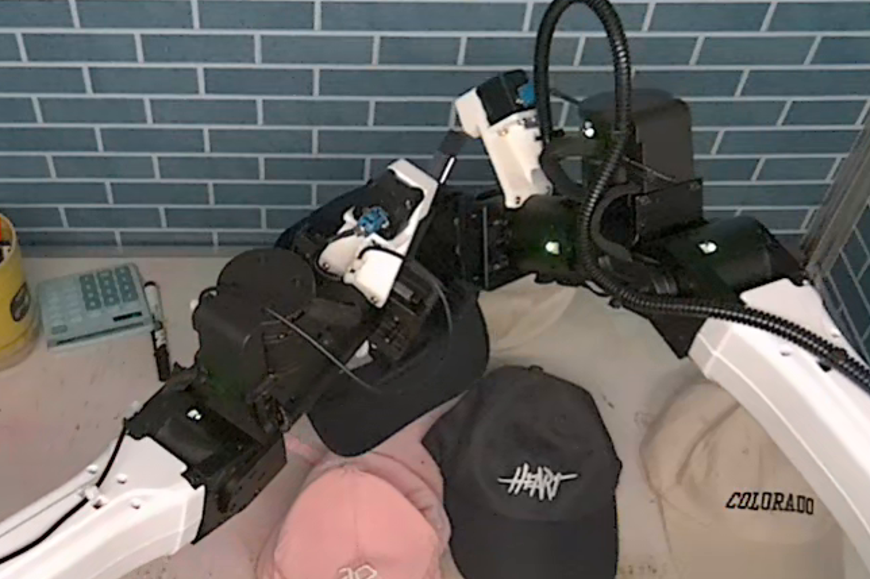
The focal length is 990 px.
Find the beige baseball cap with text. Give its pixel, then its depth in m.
(732, 518), 0.954 m
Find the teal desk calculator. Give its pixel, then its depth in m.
(79, 308), 1.149 m
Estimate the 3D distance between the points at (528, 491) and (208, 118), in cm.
53.8
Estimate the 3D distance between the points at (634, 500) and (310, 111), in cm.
54.3
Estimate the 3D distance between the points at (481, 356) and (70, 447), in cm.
45.1
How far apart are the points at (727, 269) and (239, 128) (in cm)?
67.4
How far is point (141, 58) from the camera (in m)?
1.06
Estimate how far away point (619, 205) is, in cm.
62.9
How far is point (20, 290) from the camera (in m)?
1.06
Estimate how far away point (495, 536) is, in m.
0.97
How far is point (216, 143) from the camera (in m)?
1.14
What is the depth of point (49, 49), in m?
1.05
